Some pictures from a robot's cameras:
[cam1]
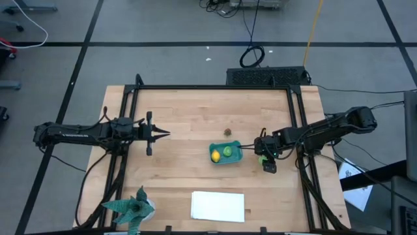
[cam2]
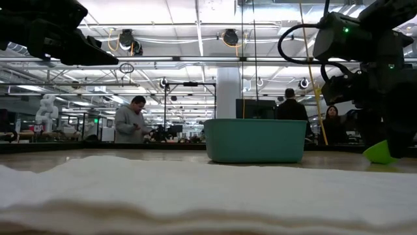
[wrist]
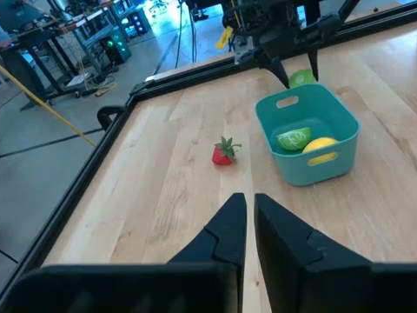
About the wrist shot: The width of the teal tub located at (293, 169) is 12.3 cm.
